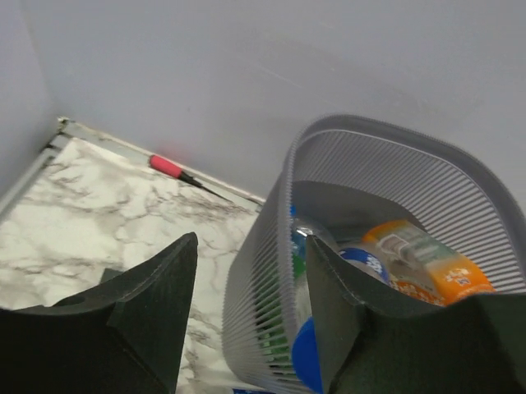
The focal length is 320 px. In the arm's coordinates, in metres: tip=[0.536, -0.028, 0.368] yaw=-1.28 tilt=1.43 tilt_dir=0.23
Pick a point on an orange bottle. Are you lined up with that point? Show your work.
Orange bottle: at (457, 278)
Going straight down, the gripper lands at: (171, 340)
Error right in the picture ~ 0.197 m
Error up in the picture ~ 0.019 m
Picture right, in the arm's axes = (cos(yaw), sin(yaw)) = (cos(-1.28), sin(-1.28)) = (0.287, -0.958)
Picture up, in the arm's axes = (-sin(yaw), cos(yaw)) = (0.958, 0.287)
Move = error right * picture right + error up * picture up = 0.197 * (0.287, -0.958) + 0.019 * (0.958, 0.287) = (0.075, -0.183) m
Target = tip + move = (0.536, -0.028) + (0.075, -0.183) = (0.611, -0.211) m
Length of the move = sqrt(0.075**2 + (-0.183)**2) = 0.198 m
Lined up (within 0.02 m)? 0.198 >= 0.02, so no
